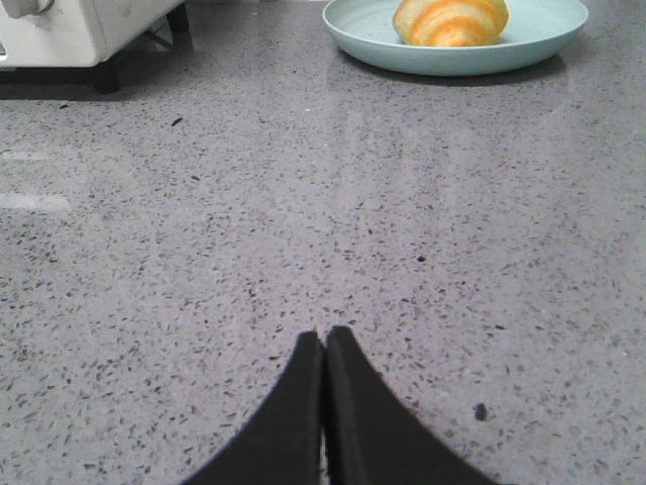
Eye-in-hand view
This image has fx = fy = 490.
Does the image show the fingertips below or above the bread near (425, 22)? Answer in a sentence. In the image, the fingertips are below the bread near (425, 22).
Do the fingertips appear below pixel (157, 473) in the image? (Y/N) N.
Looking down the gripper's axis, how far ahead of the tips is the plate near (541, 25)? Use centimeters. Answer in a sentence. The forward distance from the fingertips along the gripper's pointing direction to the plate near (541, 25) is 34 centimeters.
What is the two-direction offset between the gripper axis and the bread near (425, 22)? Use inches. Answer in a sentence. Aligning the claw with the bread near (425, 22) in gripper coordinates takes 3 inches right and 3 inches up.
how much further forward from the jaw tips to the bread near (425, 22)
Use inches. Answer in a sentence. Counting only the direction the gripper points, the bread near (425, 22) is ahead of the jaw tips by 11 inches.
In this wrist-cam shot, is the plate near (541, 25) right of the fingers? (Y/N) Y.
